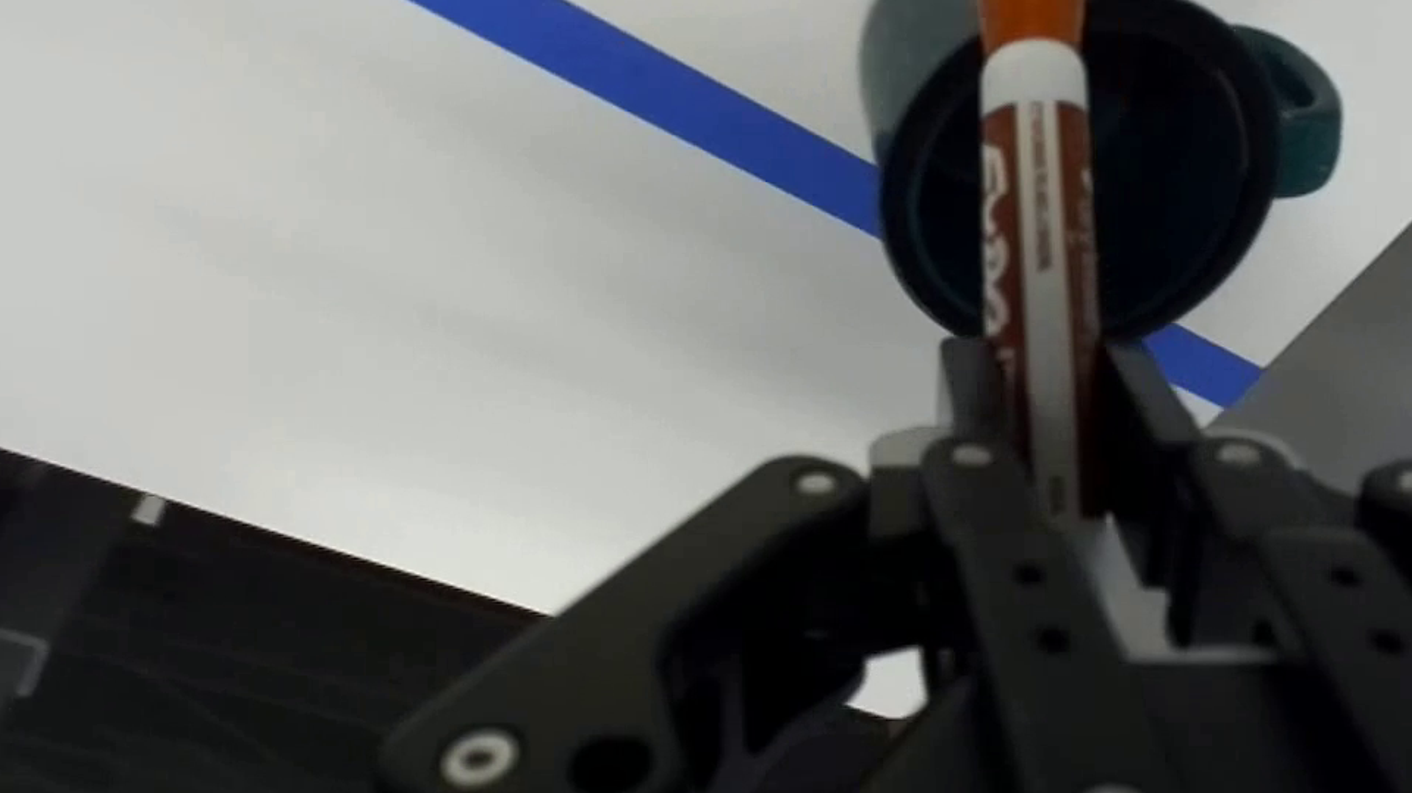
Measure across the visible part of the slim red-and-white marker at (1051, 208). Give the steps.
True size: about 1.7 cm
Endpoints: (982, 210), (1092, 207)
Apparent size = sqrt((1092 - 982)^2 + (210 - 207)^2) = 110 px
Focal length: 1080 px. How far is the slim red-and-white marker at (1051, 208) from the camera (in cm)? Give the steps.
Depth = focal length * true size / apparent size = 1080 * 1.7 / 110 = 16.7 cm
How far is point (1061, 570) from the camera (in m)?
0.10
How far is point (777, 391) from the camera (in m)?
0.41
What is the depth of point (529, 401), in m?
0.41
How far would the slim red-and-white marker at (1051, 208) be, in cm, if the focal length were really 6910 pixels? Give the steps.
Depth = focal length * true size / apparent size = 6910 * 1.7 / 110 = 106.8 cm
